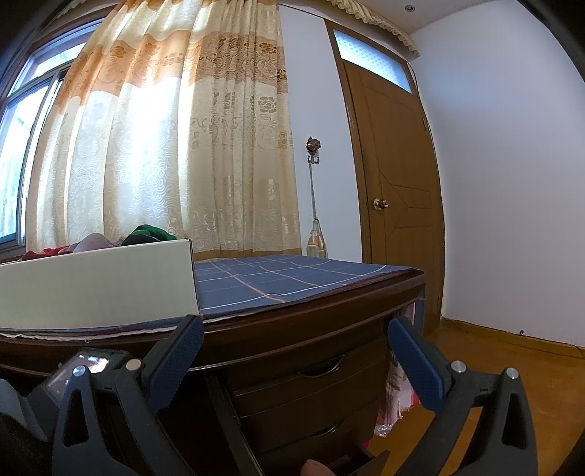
### How far is the surface at (308, 383) to the surface at (181, 123)?
84.3 cm

### How far from the camera would you say the surface at (166, 248) is?
20.5 cm

### How do the surface at (169, 136) and the surface at (303, 215) compare, which is closer to the camera?
The surface at (169, 136)

